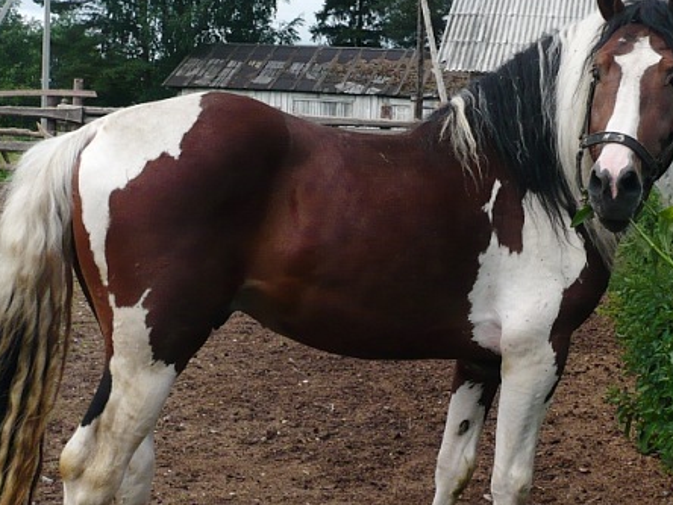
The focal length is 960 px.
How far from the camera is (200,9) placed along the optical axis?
4187cm

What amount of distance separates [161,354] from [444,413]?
3211 millimetres

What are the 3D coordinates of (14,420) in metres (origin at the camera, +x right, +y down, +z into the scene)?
(-1.02, 0.54, 3.09)

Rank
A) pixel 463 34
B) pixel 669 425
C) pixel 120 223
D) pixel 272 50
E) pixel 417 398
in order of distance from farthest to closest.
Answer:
pixel 272 50 → pixel 463 34 → pixel 417 398 → pixel 669 425 → pixel 120 223

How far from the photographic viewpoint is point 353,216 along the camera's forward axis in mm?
3043

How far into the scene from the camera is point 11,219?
308 cm

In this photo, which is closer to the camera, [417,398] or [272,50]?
[417,398]

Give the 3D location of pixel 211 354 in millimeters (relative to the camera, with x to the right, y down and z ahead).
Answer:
(-941, 768, 7269)

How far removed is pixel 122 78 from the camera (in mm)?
41023

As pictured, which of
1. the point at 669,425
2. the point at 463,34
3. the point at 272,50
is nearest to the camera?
the point at 669,425

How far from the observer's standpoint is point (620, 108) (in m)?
2.87

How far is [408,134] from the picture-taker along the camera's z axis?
3242mm

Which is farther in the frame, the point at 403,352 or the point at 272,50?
the point at 272,50

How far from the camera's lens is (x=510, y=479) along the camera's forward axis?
319 centimetres

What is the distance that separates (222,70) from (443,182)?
34.8 metres

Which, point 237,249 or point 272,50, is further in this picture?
point 272,50

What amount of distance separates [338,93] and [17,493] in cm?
3134

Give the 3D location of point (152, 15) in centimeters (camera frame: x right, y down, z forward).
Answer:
(-801, -1031, 4244)

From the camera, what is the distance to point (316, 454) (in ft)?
17.0

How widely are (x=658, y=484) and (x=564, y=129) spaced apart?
90.3 inches

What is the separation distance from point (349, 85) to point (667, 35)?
102 feet

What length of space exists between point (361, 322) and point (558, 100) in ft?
3.21

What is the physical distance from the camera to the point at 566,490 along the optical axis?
4.66m
